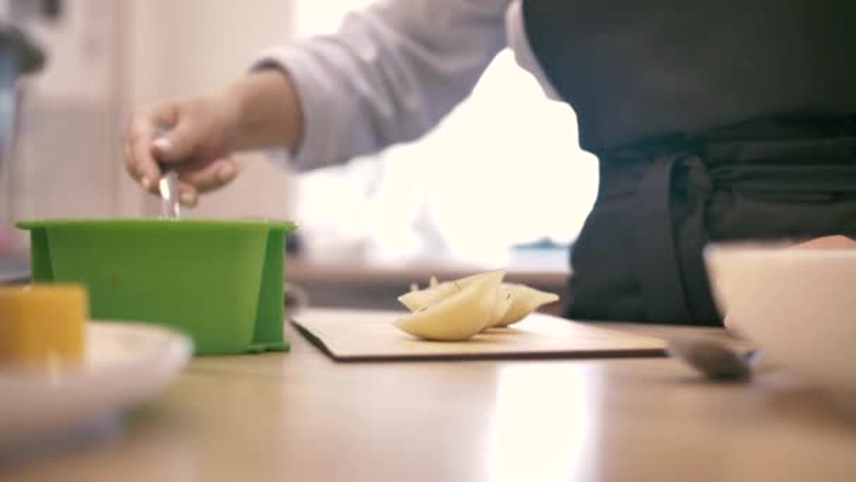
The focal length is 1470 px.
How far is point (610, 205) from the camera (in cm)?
143.3
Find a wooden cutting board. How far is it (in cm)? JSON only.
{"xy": [483, 345], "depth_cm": 100.6}
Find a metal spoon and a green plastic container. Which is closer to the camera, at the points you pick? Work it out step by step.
Metal spoon: at (169, 186), depth ≈ 130.9 cm
Green plastic container: at (173, 275), depth ≈ 94.4 cm
Compare the depths: 94.4 < 130.9
Closer to the camera: green plastic container
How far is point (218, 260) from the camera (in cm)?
95.4
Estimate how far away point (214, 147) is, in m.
1.502
